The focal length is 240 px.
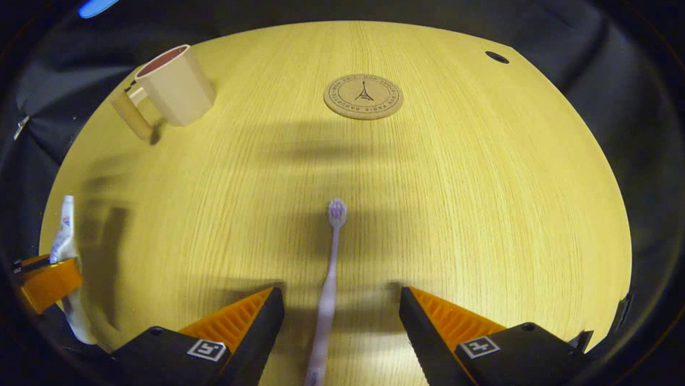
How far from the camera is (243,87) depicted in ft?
0.915

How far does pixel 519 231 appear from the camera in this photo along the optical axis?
0.175 metres

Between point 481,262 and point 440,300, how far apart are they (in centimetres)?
7.3

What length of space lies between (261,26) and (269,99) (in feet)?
1.214

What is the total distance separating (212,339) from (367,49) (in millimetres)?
439

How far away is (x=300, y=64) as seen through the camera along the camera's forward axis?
30.1 cm

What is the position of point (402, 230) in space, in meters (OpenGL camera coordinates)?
(0.048, -0.034, -0.181)

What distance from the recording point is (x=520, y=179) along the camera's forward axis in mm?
200

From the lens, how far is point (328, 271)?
165 mm

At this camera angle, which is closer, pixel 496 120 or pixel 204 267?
pixel 204 267

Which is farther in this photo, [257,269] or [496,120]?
[496,120]

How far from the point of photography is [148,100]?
0.976 feet

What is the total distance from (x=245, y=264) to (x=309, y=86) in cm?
24.5

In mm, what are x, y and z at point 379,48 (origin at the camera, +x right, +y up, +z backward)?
(67, 279, -324)

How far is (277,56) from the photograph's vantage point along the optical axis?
1.049ft

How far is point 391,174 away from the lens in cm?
20.5

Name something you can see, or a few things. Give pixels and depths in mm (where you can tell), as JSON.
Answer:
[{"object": "cup", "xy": [173, 91], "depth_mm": 194}, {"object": "tube", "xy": [66, 229]}, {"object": "pink toothbrush", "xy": [327, 295], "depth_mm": 155}]

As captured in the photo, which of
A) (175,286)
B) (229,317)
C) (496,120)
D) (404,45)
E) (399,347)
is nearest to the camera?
(229,317)
